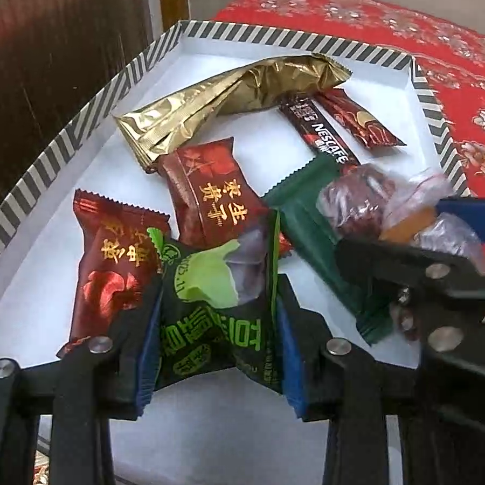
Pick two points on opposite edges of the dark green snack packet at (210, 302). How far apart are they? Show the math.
Actual span ≈ 3.5 cm
Endpoints: (160, 303), (275, 301)
Span in pixels = √((275 - 160)² + (303 - 301)²) = 115 px
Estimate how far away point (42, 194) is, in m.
0.16
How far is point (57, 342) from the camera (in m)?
0.13
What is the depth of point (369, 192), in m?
0.12
